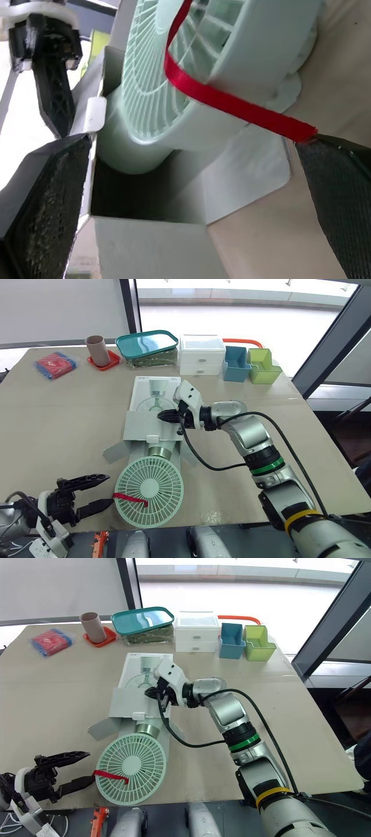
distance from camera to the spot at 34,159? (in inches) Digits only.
2.8

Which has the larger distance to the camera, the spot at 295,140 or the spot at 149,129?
spot at 149,129

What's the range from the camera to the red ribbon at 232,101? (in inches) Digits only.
3.4

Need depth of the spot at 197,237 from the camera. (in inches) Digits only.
8.0

